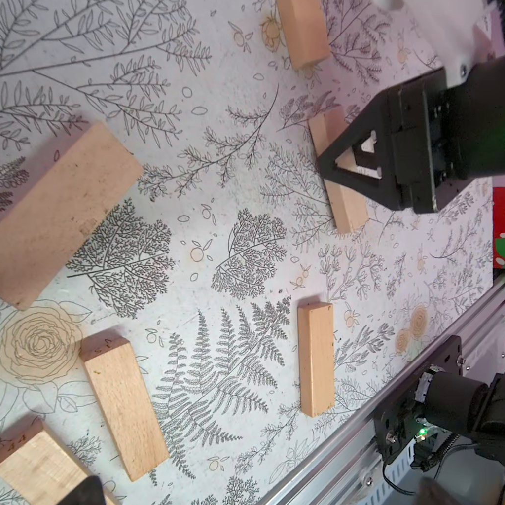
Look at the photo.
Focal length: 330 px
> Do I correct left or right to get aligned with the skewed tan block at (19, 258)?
left
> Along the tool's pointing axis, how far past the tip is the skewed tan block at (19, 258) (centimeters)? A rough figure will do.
8
